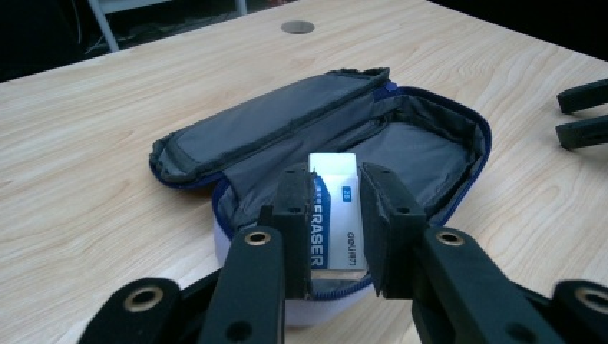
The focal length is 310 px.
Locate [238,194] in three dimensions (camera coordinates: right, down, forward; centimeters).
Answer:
(-4.7, 1.6, 22.6)

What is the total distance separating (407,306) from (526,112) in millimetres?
265

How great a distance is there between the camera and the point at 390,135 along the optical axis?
11.22 inches

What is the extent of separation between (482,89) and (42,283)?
43.9 centimetres

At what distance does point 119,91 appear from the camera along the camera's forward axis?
1.140ft

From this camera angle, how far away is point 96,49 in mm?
1550

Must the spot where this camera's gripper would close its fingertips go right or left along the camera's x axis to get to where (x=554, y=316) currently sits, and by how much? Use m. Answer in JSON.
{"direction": "right", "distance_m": 0.038}

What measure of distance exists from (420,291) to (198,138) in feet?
0.732

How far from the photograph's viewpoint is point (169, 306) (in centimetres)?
5.6

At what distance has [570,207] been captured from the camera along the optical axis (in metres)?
0.244

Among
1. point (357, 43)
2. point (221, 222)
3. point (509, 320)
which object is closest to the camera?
point (509, 320)

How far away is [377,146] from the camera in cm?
27.5

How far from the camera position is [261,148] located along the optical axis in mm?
230

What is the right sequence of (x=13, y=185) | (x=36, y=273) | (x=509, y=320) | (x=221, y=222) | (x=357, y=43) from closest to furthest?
1. (x=509, y=320)
2. (x=221, y=222)
3. (x=36, y=273)
4. (x=13, y=185)
5. (x=357, y=43)

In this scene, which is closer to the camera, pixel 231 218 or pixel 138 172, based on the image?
pixel 231 218

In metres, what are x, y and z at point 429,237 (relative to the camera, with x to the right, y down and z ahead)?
(0.029, 0.015, 0.071)

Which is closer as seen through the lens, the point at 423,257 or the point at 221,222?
the point at 423,257

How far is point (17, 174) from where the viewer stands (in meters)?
0.261

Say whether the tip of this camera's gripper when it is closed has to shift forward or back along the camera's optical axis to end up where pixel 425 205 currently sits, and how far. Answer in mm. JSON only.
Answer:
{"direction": "forward", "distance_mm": 102}

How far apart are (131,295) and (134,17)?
2183 mm

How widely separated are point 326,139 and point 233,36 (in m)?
0.270

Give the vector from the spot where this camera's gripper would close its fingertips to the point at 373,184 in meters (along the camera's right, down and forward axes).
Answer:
(0.011, -0.004, -0.020)

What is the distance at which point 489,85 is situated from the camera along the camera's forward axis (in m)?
0.363

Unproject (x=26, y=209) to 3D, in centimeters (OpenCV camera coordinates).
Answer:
(-21.3, 2.9, 23.6)

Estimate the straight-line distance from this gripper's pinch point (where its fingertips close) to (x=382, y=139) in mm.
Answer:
182

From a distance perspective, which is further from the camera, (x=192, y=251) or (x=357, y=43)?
(x=357, y=43)

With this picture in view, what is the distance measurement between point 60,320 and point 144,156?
0.455 feet
